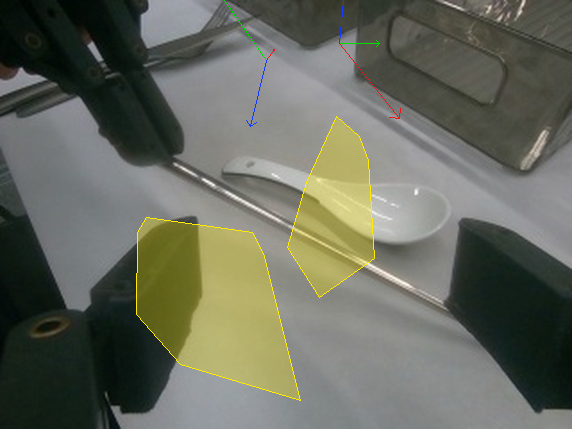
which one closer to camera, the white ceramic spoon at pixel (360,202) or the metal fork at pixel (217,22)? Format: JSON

{"answer": "white ceramic spoon"}

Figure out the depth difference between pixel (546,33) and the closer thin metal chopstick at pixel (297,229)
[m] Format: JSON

{"answer_m": 0.116}

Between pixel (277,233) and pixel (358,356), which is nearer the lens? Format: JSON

{"answer": "pixel (358,356)"}

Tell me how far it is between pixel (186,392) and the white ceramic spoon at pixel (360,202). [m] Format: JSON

{"answer_m": 0.128}

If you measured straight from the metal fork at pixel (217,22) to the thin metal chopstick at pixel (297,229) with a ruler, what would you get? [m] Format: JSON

{"answer_m": 0.256}

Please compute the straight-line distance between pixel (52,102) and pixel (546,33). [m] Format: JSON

{"answer_m": 0.412}

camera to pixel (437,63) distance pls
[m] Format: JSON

{"answer_m": 0.235}

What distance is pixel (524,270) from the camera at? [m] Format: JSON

{"answer_m": 0.075}

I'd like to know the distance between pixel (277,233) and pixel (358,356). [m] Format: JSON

{"answer_m": 0.078}

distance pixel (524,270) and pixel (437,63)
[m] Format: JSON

{"answer_m": 0.195}

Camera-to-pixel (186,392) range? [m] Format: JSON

{"answer_m": 0.165}

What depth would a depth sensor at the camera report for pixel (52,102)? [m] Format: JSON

{"answer_m": 0.300}

